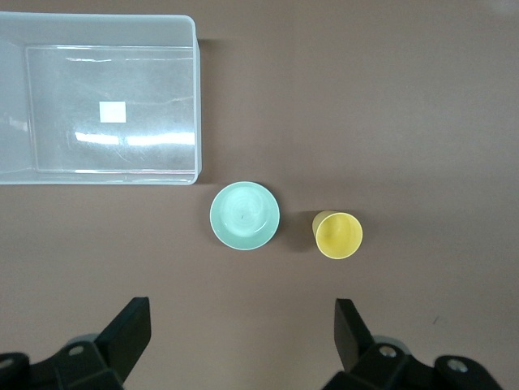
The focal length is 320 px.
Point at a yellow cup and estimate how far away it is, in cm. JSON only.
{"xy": [338, 235], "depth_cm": 57.2}
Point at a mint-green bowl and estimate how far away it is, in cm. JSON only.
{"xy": [246, 216], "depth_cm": 58.2}
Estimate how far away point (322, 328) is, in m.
0.619
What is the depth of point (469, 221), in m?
0.596
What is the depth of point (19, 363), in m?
0.098
